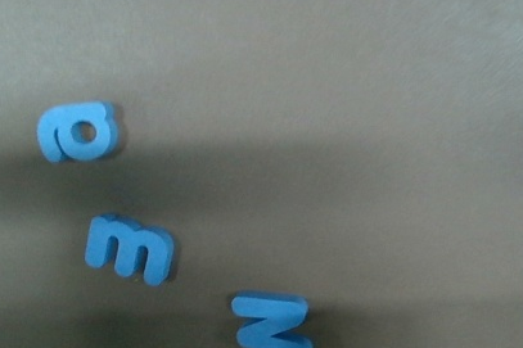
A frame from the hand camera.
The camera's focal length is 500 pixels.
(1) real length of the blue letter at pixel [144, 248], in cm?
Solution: 3.8 centimeters
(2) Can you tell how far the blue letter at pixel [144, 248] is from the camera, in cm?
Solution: 22.1 centimeters
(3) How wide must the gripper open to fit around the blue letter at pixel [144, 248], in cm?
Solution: 2.5 centimeters
